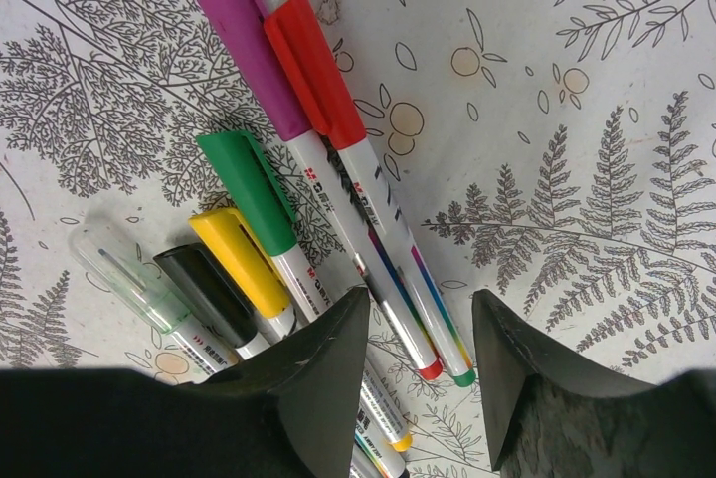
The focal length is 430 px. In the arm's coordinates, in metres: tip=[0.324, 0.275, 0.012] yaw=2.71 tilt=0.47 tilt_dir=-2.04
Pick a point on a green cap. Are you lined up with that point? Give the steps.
Green cap: at (233, 149)
Going straight down, the gripper lands at: (420, 296)
Gap right in the image ~ -0.055 m
Gap up in the image ~ 0.052 m
Image right, in the arm's axes = (cos(yaw), sin(yaw)) = (cos(2.71), sin(2.71)) = (-0.908, 0.418)
Image up, in the arm's axes = (-sin(yaw), cos(yaw)) = (-0.418, -0.908)
Move = gap right * image right + gap up * image up = -0.055 * (-0.908, 0.418) + 0.052 * (-0.418, -0.908) = (0.028, -0.070) m
Goal = tip + move = (0.324, 0.275) + (0.028, -0.070) = (0.352, 0.205) m
Length of the move = sqrt(0.028**2 + (-0.070)**2) = 0.075 m
Lined up (within 0.02 m)? 0.075 >= 0.02, so no
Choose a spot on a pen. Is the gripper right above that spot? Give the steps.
Pen: at (100, 248)
Going straight down, the gripper lands at: (420, 296)
Gap right in the image ~ -0.105 m
Gap up in the image ~ 0.020 m
Image right, in the arm's axes = (cos(yaw), sin(yaw)) = (cos(2.71), sin(2.71)) = (-0.908, 0.418)
Image up, in the arm's axes = (-sin(yaw), cos(yaw)) = (-0.418, -0.908)
Move = gap right * image right + gap up * image up = -0.105 * (-0.908, 0.418) + 0.020 * (-0.418, -0.908) = (0.087, -0.062) m
Goal = tip + move = (0.324, 0.275) + (0.087, -0.062) = (0.411, 0.213) m
Length of the move = sqrt(0.087**2 + (-0.062)**2) = 0.107 m
Lined up (within 0.02 m)? 0.107 >= 0.02, so no
